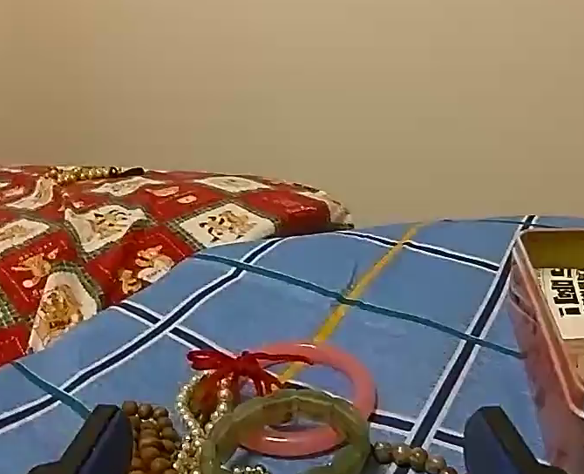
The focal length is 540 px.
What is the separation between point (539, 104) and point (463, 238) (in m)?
0.999

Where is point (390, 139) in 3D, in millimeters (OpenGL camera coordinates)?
(259, 260, -1397)

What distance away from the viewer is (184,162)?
170.1 cm

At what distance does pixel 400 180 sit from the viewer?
1.433m

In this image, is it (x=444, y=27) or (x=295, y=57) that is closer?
(x=444, y=27)

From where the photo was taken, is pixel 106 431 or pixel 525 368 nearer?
pixel 106 431

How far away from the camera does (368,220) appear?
1.523 metres

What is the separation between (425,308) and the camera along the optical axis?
31.1cm

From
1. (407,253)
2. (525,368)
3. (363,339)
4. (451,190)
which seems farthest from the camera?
(451,190)

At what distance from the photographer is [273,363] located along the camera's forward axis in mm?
279

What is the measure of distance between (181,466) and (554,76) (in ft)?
4.153

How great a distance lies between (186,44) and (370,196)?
0.714 meters

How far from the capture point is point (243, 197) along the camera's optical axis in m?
0.564

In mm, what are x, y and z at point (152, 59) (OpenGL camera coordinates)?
(-436, 563, -1592)

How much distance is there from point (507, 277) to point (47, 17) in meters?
1.893

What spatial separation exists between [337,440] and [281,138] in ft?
4.464

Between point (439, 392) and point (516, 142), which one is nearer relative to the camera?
point (439, 392)

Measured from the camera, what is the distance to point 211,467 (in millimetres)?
186

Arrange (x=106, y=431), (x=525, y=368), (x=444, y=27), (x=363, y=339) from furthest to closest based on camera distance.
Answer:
1. (x=444, y=27)
2. (x=363, y=339)
3. (x=525, y=368)
4. (x=106, y=431)

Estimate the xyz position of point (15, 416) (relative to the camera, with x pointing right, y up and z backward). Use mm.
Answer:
(-132, -83, -220)

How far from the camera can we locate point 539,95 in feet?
3.888

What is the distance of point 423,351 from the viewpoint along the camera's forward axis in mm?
276

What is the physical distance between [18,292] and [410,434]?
30.0 centimetres
